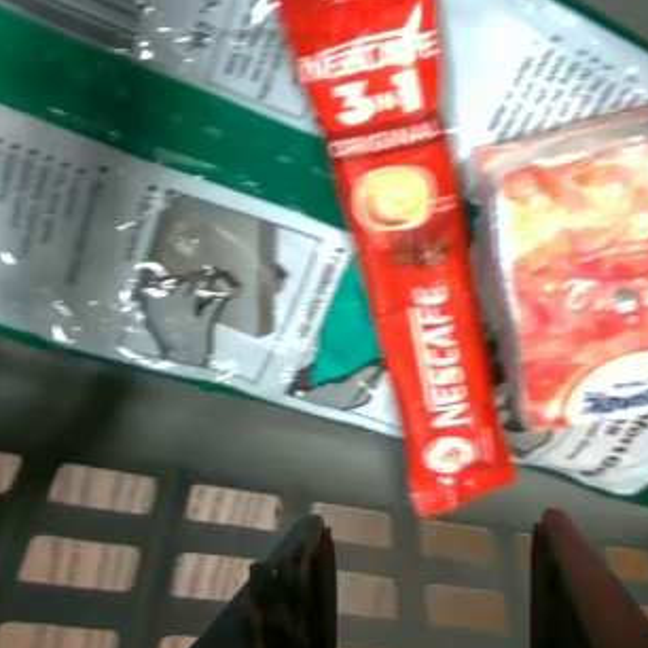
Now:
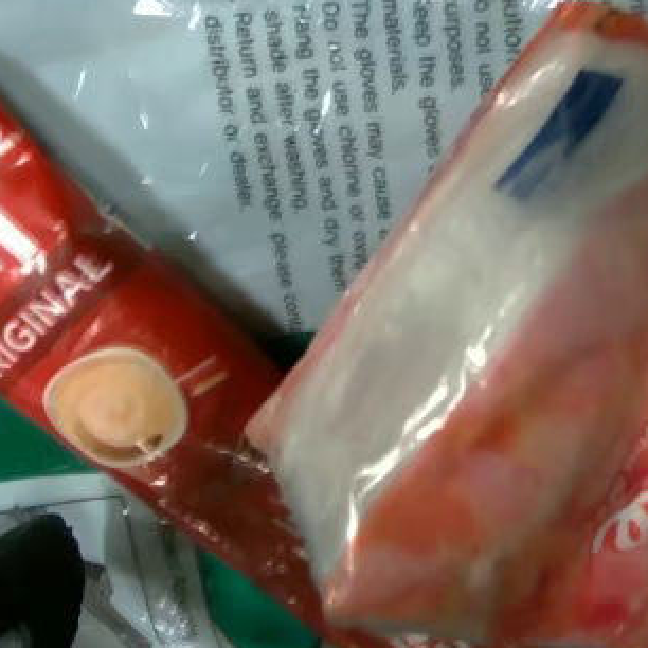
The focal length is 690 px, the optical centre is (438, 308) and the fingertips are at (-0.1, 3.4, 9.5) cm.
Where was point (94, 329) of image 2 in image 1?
[420, 156]
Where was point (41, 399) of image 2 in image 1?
[364, 174]
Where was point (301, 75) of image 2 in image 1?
[555, 89]
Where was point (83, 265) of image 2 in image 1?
[434, 124]
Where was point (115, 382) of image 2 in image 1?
[408, 185]
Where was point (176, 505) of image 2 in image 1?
[377, 257]
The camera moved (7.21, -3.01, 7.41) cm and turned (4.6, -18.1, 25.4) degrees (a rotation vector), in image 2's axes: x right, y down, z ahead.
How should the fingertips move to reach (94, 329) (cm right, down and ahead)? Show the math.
Match in image 1: (420, 156)
Lens distortion: small
Without the rotation = (420, 156) rotated by (-4.6, 18.1, -25.4) degrees = (581, 183)
Parallax in x = 581 - 94 = 487 px
Pixels from centre = 581 - 438 = 143 px
Depth = (focal length * move right - pixels from centre * move ahead) / parallax = (690 * 7.21 - 143 * 7.41) / 487 = (4974.9 - 1059.63) / 487 = 3915.27 / 487 = 8.0 cm
Right of the camera = (x - centre x) * depth / focal length = (94 - 438) * 8.0 / 690 = -4.0 cm
Down from the camera = (y - centre y) * depth / focal length = (329 - 308) * 8.0 / 690 = 0.2 cm
Offset = (right, down, depth) - fingertips = (-4.0, 0.2, 8.0) - (-0.1, 3.4, 9.5) = (-3.9, -3.2, -1.5) cm
Between the fingers? no
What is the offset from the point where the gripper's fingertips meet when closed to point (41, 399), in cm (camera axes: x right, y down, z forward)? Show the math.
Match in image 1: (364, 174)
Lens distortion: small
Without the rotation = (364, 174) rotated by (-4.6, 18.1, -25.4) degrees = (538, 225)
Parallax in x = 538 - 41 = 497 px
Pixels from centre = 538 - 438 = 100 px
Depth = (focal length * move right - pixels from centre * move ahead) / parallax = (690 * 7.21 - 100 * 7.41) / 497 = (4974.9 - 741) / 497 = 4233.9 / 497 = 8.5 cm
Right of the camera = (x - centre x) * depth / focal length = (41 - 438) * 8.5 / 690 = -4.9 cm
Down from the camera = (y - centre y) * depth / focal length = (399 - 308) * 8.5 / 690 = 1.1 cm
Offset = (right, down, depth) - fingertips = (-4.9, 1.1, 8.5) - (-0.1, 3.4, 9.5) = (-4.8, -2.3, -1.0) cm
Between the fingers? no
